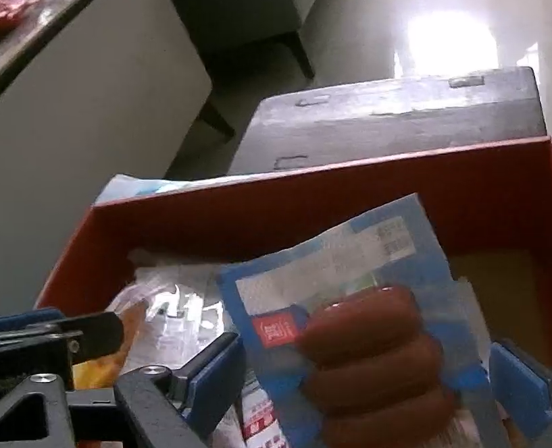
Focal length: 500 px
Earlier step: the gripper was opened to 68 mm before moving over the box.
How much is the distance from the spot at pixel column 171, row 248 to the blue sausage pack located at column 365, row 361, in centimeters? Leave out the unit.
20.9
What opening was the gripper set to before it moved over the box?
68 mm.
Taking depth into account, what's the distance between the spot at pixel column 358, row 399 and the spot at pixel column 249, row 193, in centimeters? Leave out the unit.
16.8
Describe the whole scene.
A gripper is reaching into a reddish-brown box that holds packaged items, including a clear and blue packet with brown, sausage-shaped contents. Behind the box are a dark, flat-topped piece of furniture, a grey surface on the left and a shiny floor with a bright reflection.
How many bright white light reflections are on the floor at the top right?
One large one.
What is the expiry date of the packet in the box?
The photo doesn't show a readable expiry date, so I can't tell.
